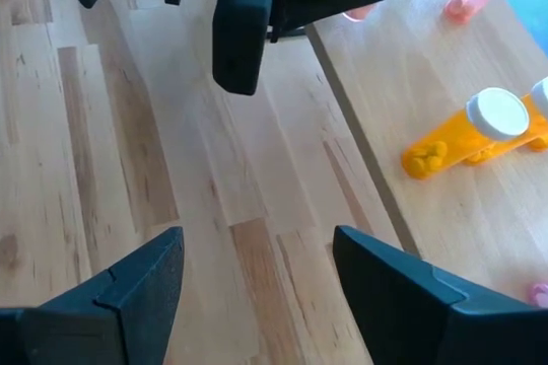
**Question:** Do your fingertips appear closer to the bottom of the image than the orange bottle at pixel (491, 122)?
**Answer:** yes

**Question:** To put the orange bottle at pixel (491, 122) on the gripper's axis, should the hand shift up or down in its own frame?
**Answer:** up

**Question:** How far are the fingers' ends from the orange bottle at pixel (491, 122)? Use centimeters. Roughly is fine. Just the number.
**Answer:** 13

